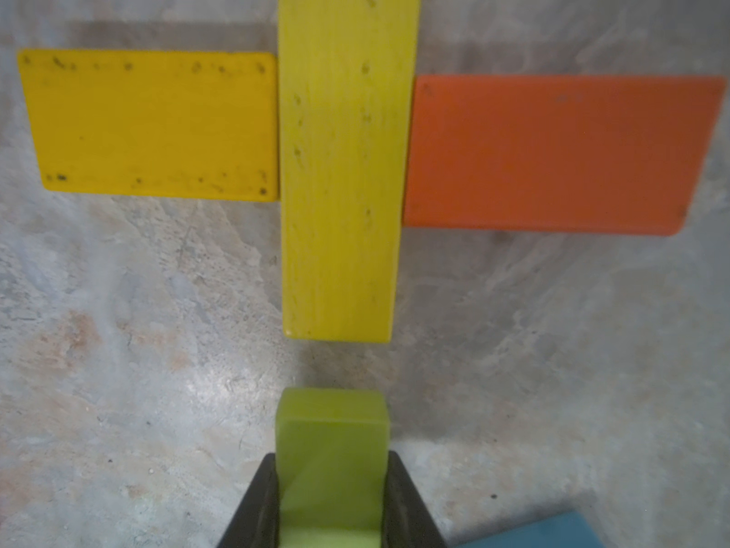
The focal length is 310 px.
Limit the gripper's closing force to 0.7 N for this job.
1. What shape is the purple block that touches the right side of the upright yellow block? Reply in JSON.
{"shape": "rectangular", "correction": "The block touching the right side is orange-red, not purple."}
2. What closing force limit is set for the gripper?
The closing force limit is 0.7 N.
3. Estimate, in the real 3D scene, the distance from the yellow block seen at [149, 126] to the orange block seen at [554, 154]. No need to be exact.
92mm
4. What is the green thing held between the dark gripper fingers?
It is a rectangular block.
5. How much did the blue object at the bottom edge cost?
Can't tell from the photo.
